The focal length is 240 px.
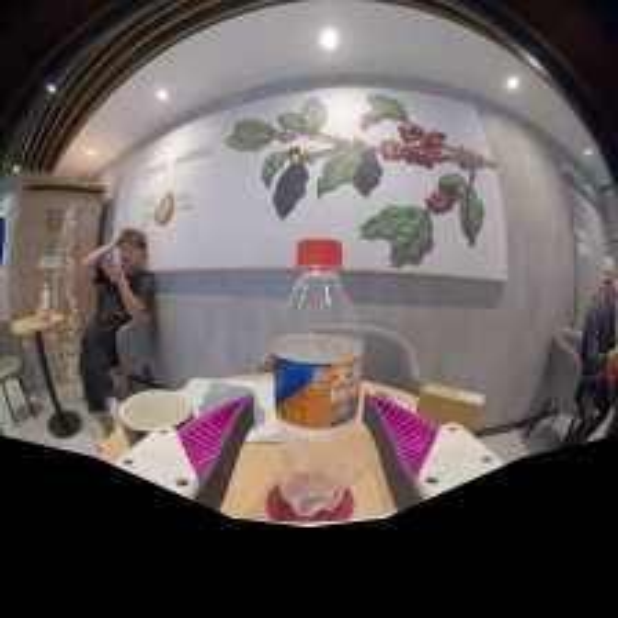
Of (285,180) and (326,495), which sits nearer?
(326,495)

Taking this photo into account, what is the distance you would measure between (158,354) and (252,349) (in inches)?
37.95

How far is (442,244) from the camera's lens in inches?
41.35

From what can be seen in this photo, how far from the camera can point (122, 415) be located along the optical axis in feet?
0.57

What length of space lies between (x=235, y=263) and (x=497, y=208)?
154.8 centimetres

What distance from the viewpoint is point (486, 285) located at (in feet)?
3.46

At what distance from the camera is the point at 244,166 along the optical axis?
47.69 inches

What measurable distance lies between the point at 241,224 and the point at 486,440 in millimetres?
2143

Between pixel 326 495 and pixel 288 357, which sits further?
pixel 326 495

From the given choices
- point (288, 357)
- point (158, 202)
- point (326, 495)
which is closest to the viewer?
point (288, 357)

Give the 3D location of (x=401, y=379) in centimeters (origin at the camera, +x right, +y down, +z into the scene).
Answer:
(35.0, 27.1, 84.5)

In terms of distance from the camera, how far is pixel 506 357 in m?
1.08

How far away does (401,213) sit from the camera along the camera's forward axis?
1.07 metres

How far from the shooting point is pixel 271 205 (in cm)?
121.3

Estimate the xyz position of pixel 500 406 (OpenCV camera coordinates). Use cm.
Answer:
(129.2, 66.8, 111.7)

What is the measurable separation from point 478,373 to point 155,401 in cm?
151.6

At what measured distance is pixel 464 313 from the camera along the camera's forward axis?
1.10 meters

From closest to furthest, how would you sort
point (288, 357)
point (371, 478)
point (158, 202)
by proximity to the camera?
point (288, 357), point (371, 478), point (158, 202)

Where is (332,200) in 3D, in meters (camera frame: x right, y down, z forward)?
(0.118, -0.548, 1.137)

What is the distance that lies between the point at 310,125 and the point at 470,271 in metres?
1.19

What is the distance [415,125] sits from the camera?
956 millimetres

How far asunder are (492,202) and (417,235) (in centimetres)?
54.3
